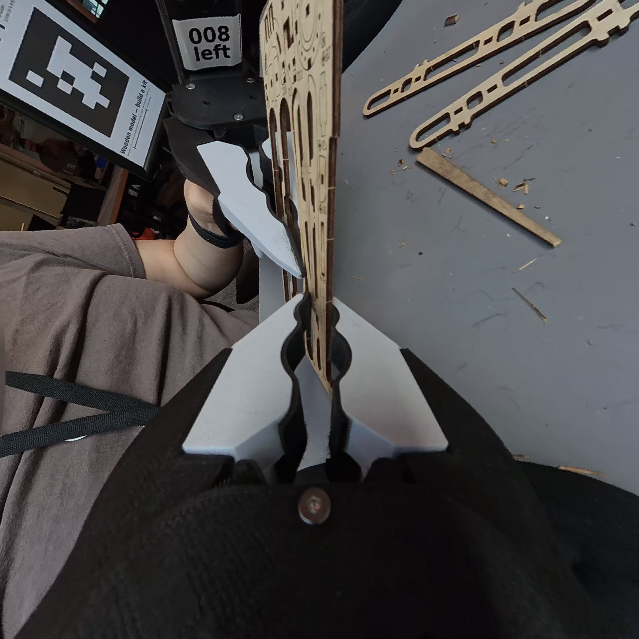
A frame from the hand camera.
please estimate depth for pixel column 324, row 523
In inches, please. 1.9 inches
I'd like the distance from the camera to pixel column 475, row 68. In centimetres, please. 15.3 centimetres
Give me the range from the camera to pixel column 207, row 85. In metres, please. 0.179 metres
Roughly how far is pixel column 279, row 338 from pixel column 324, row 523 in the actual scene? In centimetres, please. 6.2 centimetres
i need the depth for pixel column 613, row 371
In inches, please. 3.5 inches
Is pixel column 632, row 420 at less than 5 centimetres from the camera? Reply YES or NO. NO
